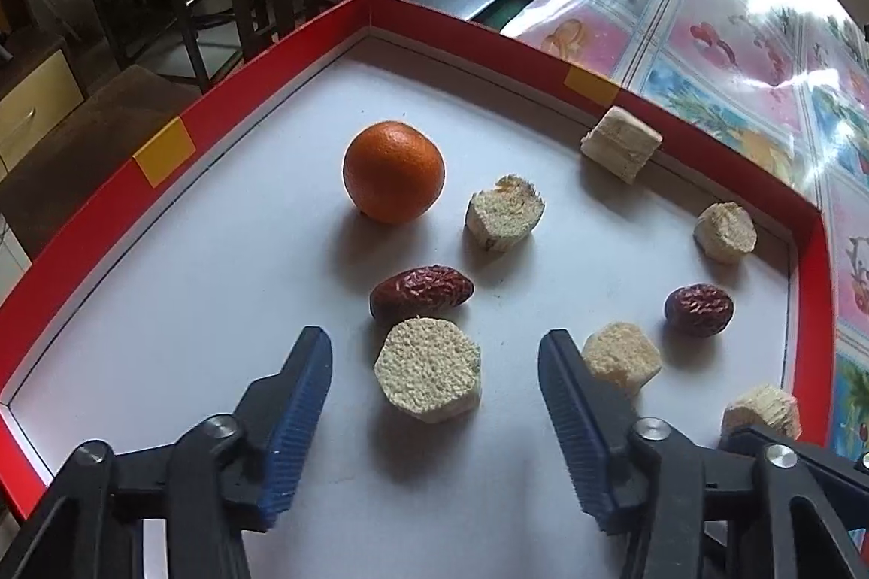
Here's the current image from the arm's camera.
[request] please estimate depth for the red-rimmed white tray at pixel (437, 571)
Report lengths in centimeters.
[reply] 10.1cm
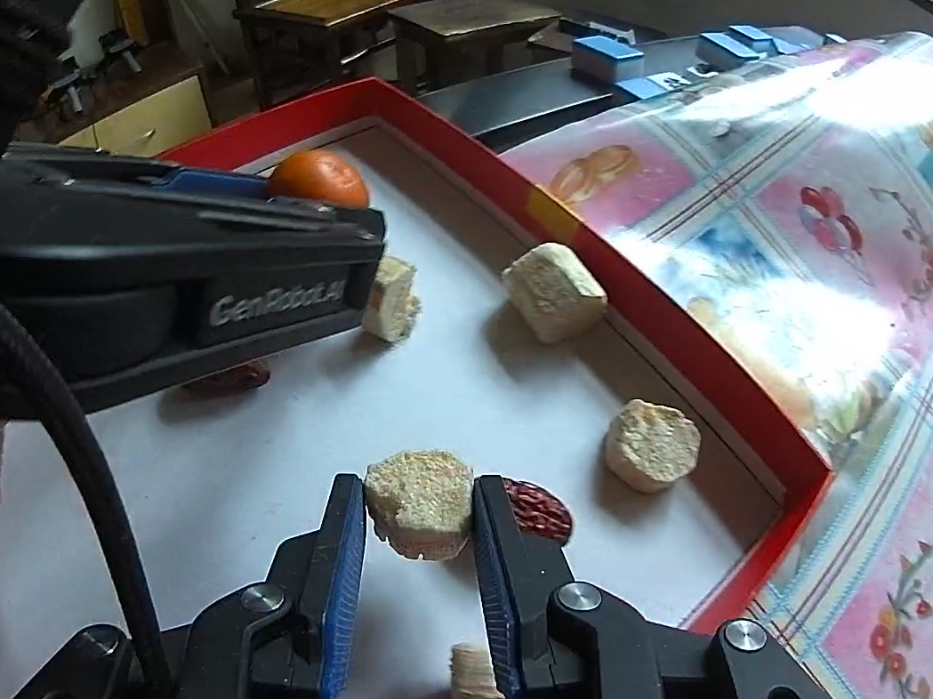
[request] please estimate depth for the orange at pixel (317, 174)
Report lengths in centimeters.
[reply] 16.1cm
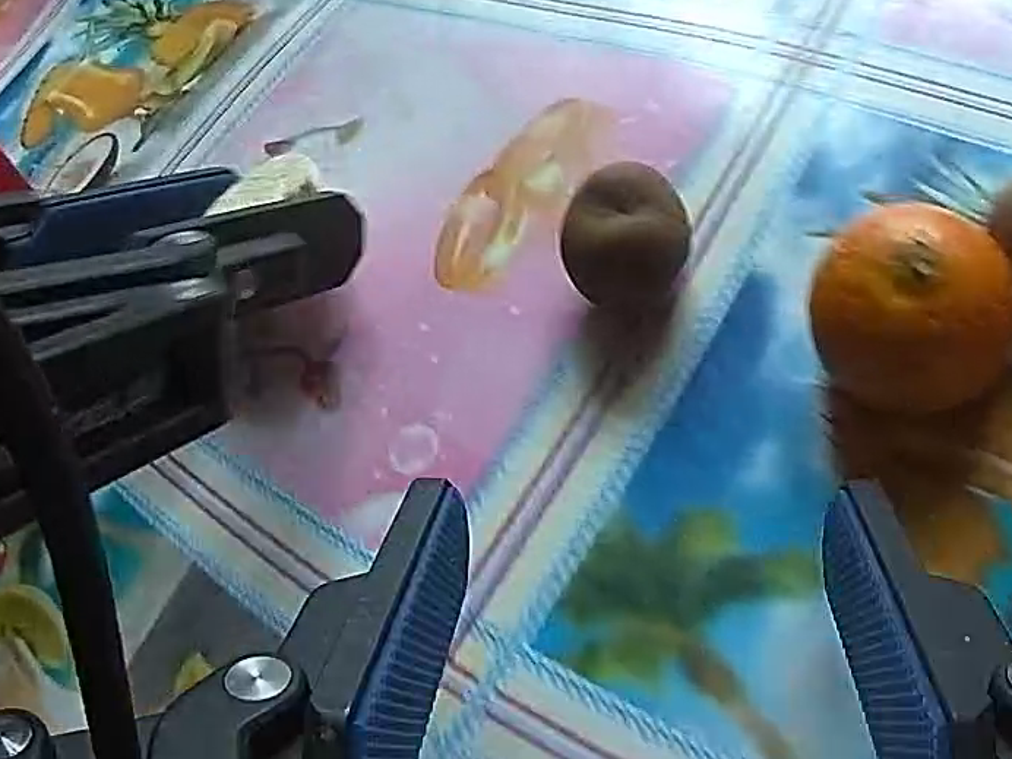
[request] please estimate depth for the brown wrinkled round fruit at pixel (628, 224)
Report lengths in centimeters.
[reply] 15.2cm
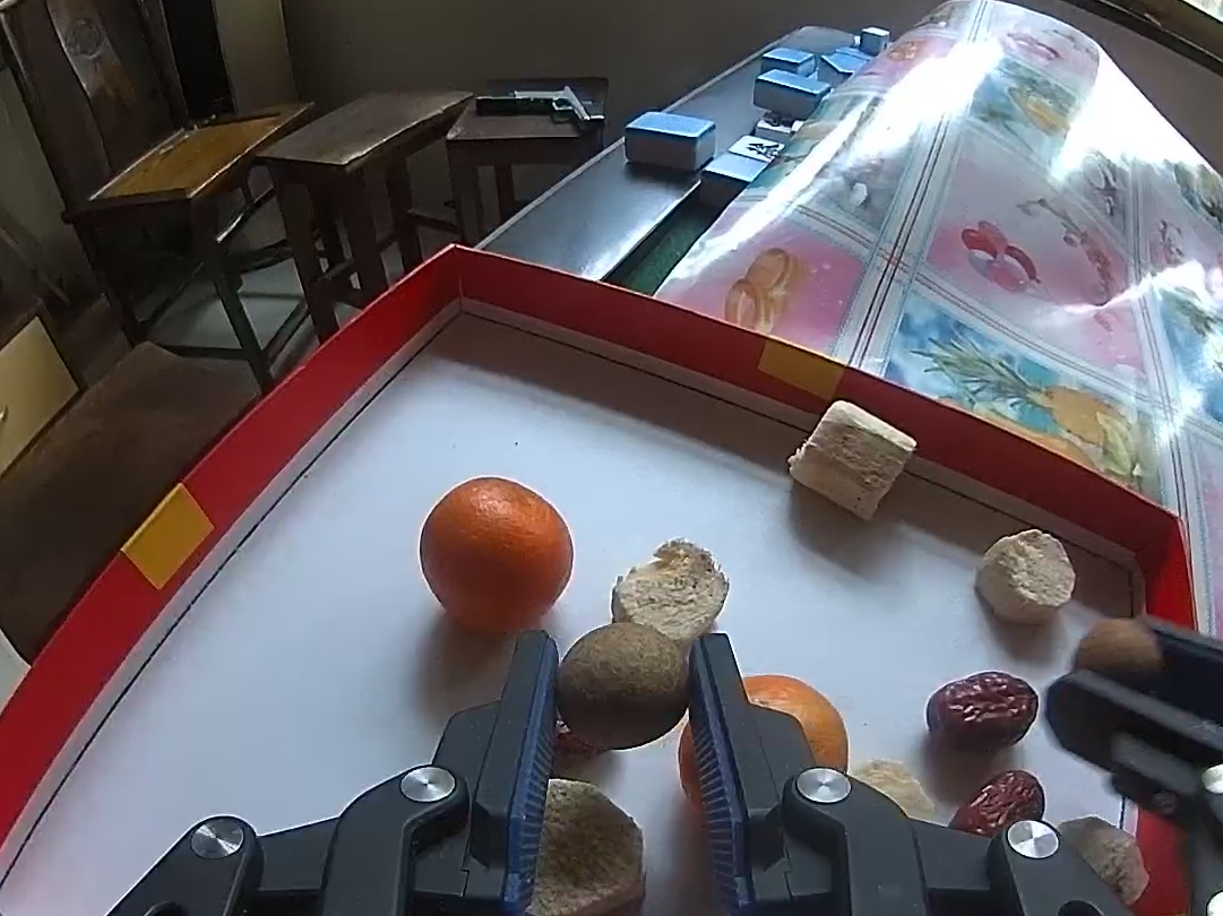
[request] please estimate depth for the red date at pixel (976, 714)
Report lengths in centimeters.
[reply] 13.7cm
